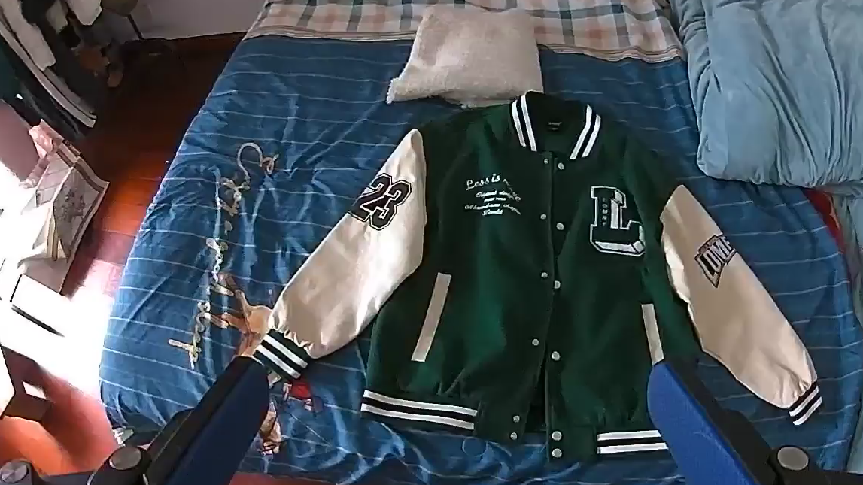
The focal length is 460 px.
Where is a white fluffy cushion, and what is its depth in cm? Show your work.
Pixel: (472, 57)
Edges: (410, 53), (538, 60)
Size in pixels = √((538 - 410)² + (60 - 53)²) = 128 px
Actual size ≈ 33.1 cm
Distance from the camera = focal length · actual size / size in pixels = 460 · 33.1 / 128 = 119.0 cm
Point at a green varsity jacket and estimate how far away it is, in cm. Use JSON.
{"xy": [526, 260], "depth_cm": 90.6}
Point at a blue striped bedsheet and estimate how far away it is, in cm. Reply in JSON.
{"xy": [225, 233], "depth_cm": 97.2}
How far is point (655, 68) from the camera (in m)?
1.151
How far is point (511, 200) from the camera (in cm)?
97.5
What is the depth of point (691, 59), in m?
1.107
